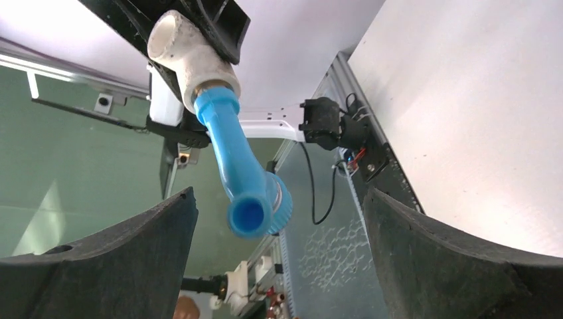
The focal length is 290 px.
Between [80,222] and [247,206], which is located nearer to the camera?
[247,206]

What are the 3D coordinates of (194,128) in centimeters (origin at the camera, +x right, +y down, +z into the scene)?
(-17.9, -6.2, 57.0)

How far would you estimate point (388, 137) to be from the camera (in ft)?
1.799

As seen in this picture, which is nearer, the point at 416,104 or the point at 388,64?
the point at 416,104

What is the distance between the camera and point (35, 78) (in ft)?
2.432

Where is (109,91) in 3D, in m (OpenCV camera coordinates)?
(-0.483, -0.189, 0.785)

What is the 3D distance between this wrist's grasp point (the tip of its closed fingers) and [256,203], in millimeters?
26

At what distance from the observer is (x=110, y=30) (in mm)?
685

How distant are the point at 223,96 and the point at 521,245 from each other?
359 millimetres

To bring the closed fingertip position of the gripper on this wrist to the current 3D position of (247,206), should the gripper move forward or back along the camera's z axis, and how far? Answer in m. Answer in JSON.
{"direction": "back", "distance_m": 0.024}

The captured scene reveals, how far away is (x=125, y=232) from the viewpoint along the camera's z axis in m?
0.088

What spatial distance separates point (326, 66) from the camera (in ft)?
2.728

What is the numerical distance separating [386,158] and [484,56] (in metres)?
0.216

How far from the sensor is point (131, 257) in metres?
0.083

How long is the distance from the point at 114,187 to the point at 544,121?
4.772ft

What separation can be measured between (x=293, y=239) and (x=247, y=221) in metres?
0.738

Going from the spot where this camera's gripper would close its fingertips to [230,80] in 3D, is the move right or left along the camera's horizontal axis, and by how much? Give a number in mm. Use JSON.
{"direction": "left", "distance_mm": 32}

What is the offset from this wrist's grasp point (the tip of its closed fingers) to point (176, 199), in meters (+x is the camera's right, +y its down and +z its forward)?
(-0.044, 0.000, -0.029)

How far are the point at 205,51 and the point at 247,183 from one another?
0.097 m

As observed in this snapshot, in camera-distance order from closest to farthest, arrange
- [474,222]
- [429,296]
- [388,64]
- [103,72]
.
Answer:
[429,296] → [474,222] → [388,64] → [103,72]

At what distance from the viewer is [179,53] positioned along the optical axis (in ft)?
0.589

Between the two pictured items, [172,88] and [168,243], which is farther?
[172,88]

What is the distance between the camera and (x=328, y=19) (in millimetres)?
729

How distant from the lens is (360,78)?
0.676 meters

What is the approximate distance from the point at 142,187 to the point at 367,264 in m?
1.130

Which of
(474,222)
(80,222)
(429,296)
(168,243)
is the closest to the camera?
(429,296)

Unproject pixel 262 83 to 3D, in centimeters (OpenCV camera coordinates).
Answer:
(-6.4, -22.6, 85.1)
